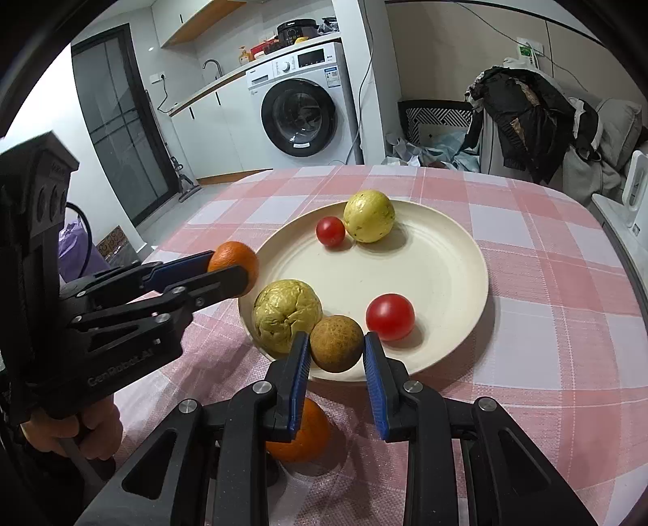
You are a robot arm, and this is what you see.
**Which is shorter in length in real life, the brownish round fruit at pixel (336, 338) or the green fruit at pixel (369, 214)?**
brownish round fruit

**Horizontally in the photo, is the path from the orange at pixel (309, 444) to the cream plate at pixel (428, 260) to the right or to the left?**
right

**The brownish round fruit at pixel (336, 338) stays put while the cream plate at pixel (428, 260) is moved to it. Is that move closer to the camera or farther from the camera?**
closer

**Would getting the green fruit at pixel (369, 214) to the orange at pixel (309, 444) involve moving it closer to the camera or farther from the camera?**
closer

